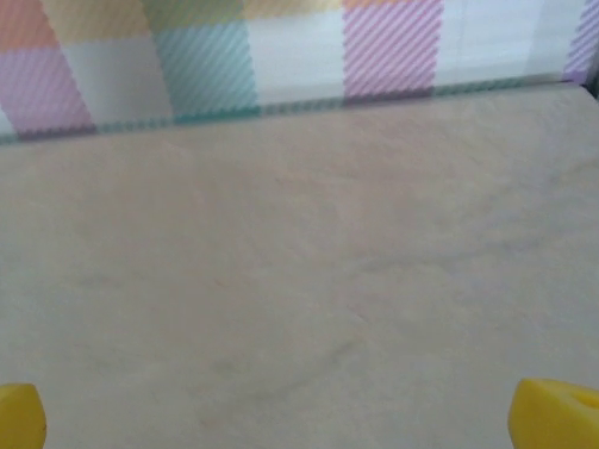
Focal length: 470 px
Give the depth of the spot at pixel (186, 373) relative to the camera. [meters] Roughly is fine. 0.27 meters
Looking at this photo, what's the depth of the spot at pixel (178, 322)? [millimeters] 292 millimeters
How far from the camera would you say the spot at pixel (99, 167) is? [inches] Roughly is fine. 16 inches
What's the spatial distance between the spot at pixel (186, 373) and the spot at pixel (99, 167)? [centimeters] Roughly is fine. 23 centimeters
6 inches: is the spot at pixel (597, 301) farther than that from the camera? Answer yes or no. yes
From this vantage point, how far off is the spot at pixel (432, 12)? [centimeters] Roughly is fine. 43 centimeters
